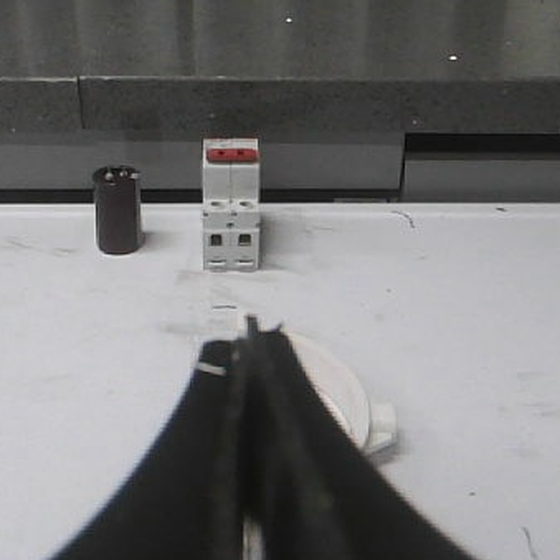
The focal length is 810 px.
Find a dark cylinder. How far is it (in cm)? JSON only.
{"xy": [116, 185], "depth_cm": 51.0}
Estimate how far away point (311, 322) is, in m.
0.46
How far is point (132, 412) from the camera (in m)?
0.39
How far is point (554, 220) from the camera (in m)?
0.57
